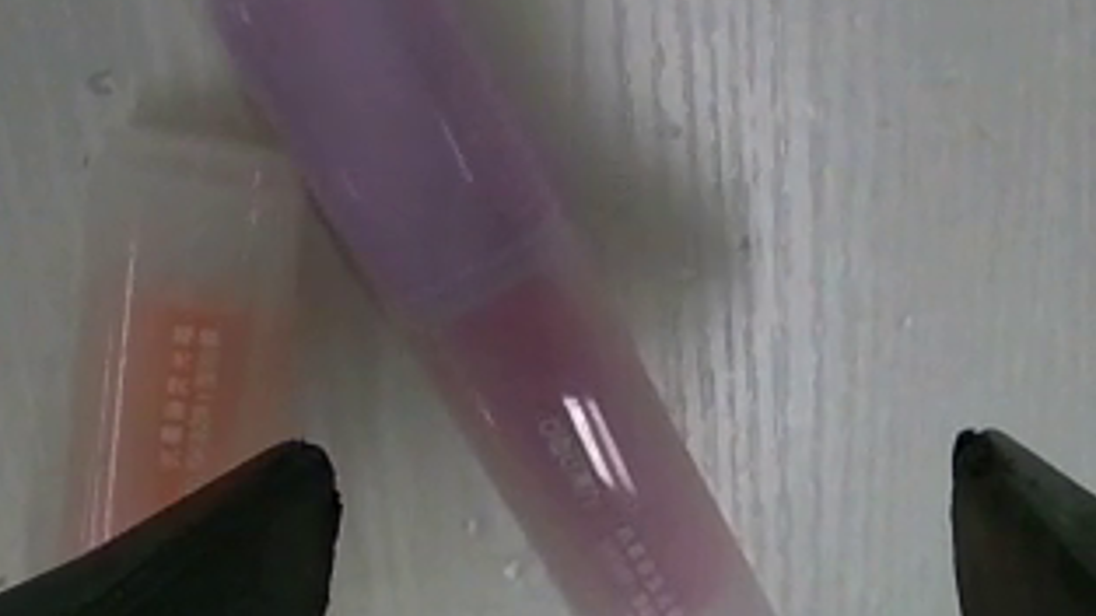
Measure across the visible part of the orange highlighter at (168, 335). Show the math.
Real size: about 2.5 cm
Edges: (81, 330), (290, 344)
Size in pixels = sqrt((290 - 81)^2 + (344 - 330)^2) = 209 px
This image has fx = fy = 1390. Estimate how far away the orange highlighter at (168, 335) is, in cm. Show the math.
Distance = focal length * real size / size in pixels = 1390 * 2.5 / 209 = 16.6 cm
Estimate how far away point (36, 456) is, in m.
0.166
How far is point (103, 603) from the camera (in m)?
0.097
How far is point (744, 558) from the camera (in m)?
0.197
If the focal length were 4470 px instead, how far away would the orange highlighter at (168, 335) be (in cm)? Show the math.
Distance = focal length * real size / size in pixels = 4470 * 2.5 / 209 = 53.5 cm
